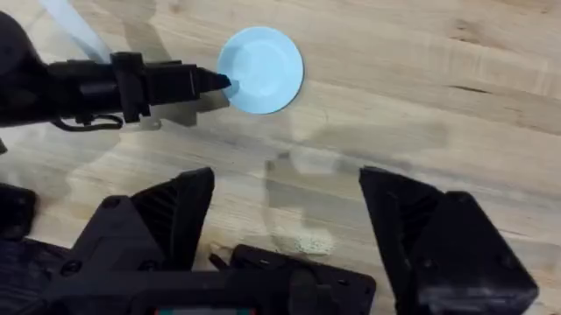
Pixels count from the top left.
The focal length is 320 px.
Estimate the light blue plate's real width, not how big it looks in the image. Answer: Maybe 11.5 cm.
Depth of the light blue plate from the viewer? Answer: Close to 42.6 cm.
